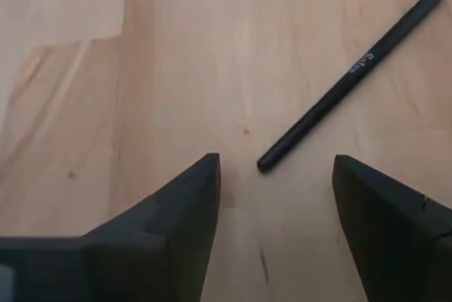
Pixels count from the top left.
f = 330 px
Input: What three-part shift, in the hand's frame, reaches the dark-handled brush at (366,55)? A rough figure will do.
Output: Right by 3 cm, up by 4 cm and forward by 3 cm.
